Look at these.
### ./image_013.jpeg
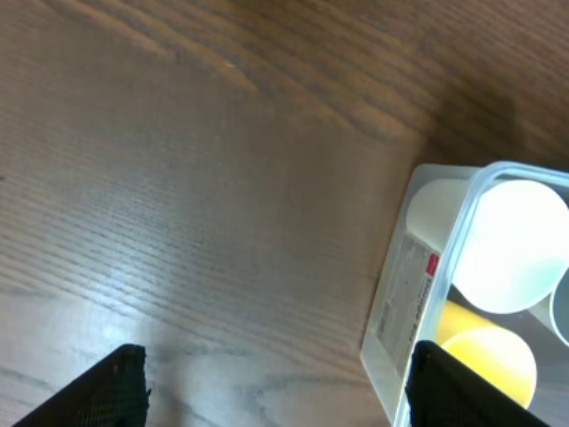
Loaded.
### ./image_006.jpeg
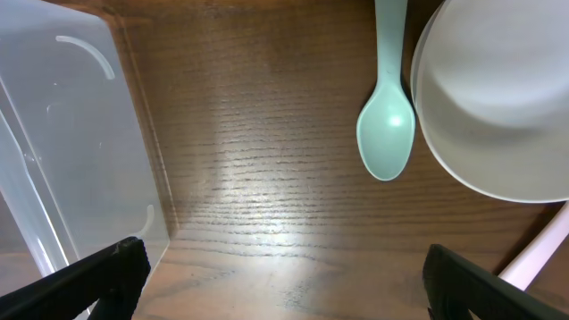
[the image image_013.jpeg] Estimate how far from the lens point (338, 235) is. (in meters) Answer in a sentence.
In camera coordinates, point (338, 235) has a depth of 0.33 m.

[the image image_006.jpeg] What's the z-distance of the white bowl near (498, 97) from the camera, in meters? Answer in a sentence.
The depth of the white bowl near (498, 97) is 0.17 m.

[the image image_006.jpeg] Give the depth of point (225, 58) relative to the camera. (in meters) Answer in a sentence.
The z-distance from the camera to point (225, 58) is 0.17 m.

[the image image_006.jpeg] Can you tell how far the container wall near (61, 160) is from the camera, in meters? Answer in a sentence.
The container wall near (61, 160) sits 0.20 m from the camera.

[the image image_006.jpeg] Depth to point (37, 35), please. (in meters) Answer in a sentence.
In camera coordinates, point (37, 35) has a depth of 0.17 m.

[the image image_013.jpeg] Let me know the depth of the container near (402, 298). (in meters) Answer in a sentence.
The container near (402, 298) sits 0.30 m from the camera.

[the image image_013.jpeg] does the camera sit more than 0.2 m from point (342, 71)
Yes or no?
yes

